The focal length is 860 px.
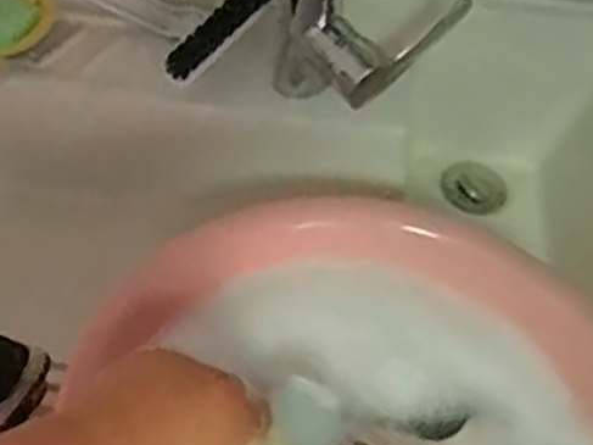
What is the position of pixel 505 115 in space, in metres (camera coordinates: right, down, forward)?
(0.185, -0.095, 0.810)

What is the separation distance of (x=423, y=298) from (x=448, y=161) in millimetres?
272

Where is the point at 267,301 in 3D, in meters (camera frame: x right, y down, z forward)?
(-0.020, 0.054, 0.585)

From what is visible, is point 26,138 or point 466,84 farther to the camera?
point 466,84

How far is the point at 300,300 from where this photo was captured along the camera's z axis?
23.14 inches

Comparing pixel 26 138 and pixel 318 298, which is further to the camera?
pixel 26 138

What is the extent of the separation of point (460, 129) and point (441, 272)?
10.47 inches

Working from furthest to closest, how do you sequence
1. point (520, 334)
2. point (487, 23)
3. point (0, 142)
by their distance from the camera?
point (487, 23) > point (0, 142) > point (520, 334)

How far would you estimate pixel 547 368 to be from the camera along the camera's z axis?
1.858ft

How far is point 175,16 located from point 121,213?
0.18 metres

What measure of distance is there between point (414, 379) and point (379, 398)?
2.6 centimetres

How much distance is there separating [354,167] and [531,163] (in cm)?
16.2

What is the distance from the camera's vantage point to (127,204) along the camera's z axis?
763 millimetres

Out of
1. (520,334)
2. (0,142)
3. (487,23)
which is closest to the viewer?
(520,334)

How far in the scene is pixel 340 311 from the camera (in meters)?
0.59

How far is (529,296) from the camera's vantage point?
57.7 cm

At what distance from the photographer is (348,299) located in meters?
0.59

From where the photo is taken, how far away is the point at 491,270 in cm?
58.3

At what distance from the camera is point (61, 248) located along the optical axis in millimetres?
756

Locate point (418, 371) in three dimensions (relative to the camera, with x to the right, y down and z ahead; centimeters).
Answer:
(8.1, 10.0, 58.6)

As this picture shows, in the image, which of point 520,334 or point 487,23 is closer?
point 520,334

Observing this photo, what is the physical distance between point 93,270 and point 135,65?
0.617 feet

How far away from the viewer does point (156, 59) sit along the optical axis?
2.352ft
